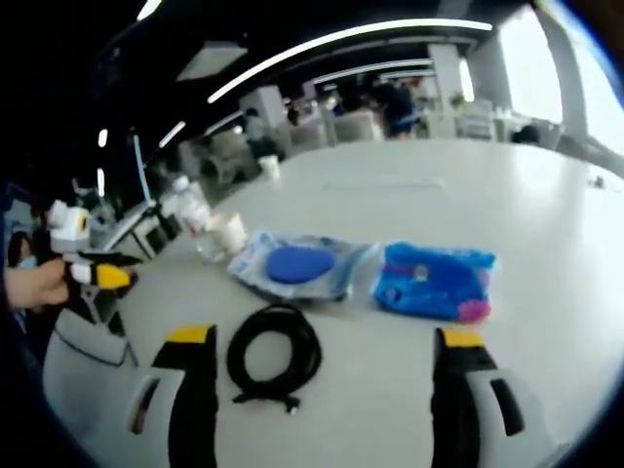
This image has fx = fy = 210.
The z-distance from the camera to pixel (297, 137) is 266.4 centimetres.
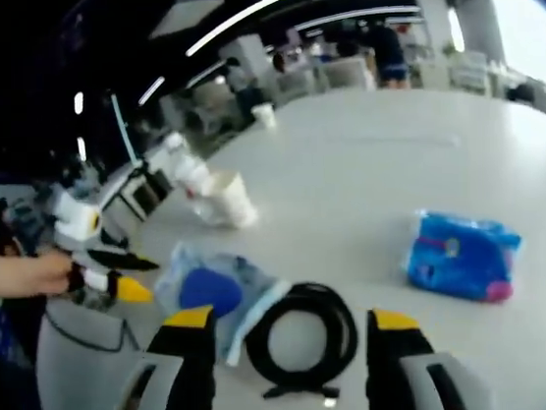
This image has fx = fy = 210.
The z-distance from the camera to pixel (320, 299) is 18.3 centimetres.
